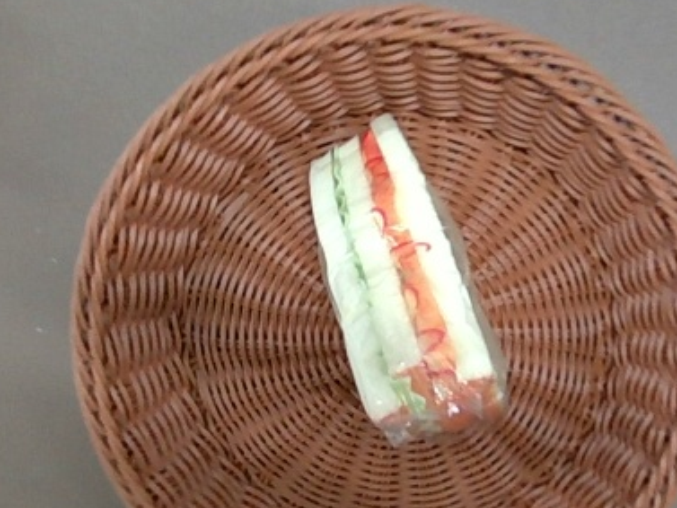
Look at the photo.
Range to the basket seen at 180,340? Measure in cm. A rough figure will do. 36 cm.
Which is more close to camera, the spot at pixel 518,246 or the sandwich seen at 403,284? The sandwich seen at 403,284.
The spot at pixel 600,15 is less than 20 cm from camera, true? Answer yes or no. No.
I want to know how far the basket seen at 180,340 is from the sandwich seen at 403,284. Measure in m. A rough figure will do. 0.16 m.
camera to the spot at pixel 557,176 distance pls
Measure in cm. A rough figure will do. 34 cm.
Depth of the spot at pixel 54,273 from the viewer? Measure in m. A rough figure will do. 0.38 m.
